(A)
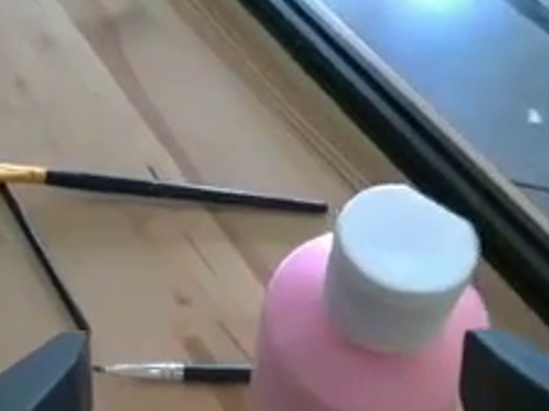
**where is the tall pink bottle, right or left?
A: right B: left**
A

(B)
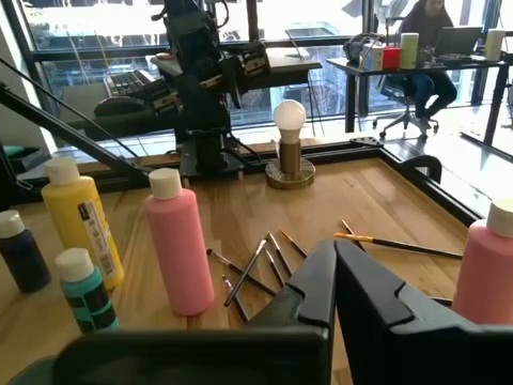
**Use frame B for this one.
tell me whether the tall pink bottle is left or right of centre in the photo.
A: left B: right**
A

